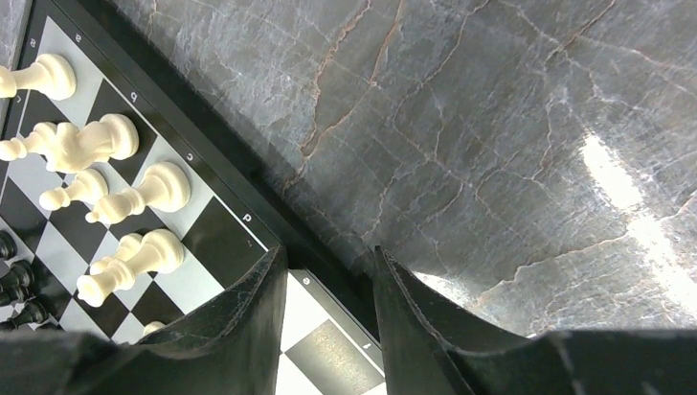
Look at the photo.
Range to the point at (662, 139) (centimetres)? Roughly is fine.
11 cm.

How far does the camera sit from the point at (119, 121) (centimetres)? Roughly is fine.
15 cm.

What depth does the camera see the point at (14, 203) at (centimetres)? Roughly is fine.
21 cm.

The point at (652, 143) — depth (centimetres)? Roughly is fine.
11 cm.

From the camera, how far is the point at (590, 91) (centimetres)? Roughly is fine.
11 cm.

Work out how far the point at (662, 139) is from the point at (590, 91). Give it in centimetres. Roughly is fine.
2 cm.

